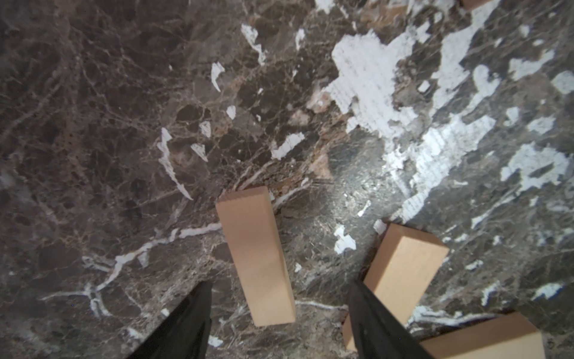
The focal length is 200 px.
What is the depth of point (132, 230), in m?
0.135
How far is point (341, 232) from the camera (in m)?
0.129
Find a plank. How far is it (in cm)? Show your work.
Location: (254, 258)
Edges: (234, 264), (283, 252)
Size in pixels = √((283 − 234)² + (264 − 252)²) = 50 px
Actual size ≈ 3.0 cm
Distance = focal length × actual size / size in pixels = 200 × 3.0 / 50 = 12.0 cm
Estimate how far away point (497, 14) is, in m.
0.090
